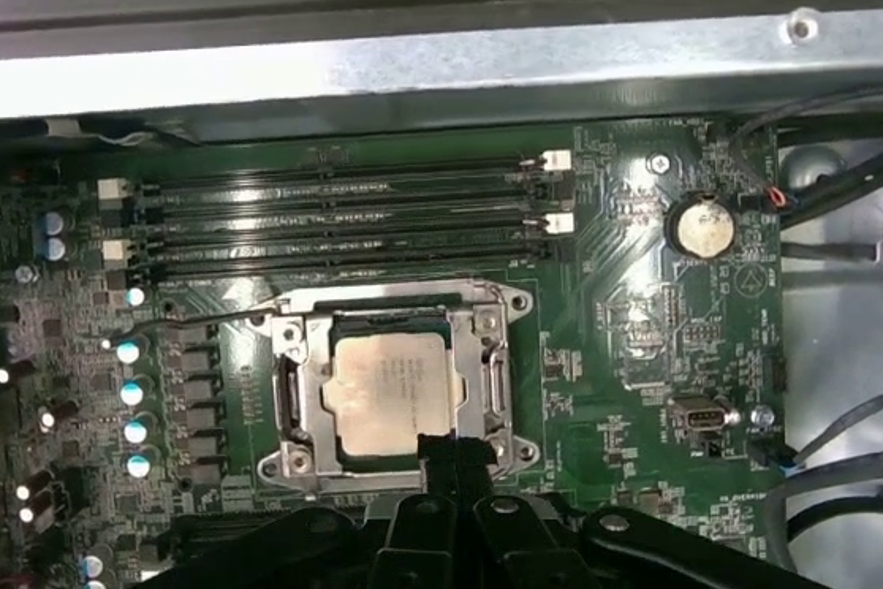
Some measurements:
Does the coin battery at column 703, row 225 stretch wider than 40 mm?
no
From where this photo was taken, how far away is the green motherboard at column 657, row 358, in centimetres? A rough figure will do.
23 cm
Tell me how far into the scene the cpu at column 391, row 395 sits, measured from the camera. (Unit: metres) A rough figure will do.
0.22 m
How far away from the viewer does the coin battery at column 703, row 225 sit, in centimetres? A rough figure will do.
22 cm
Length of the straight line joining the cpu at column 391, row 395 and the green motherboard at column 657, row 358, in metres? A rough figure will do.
0.10 m
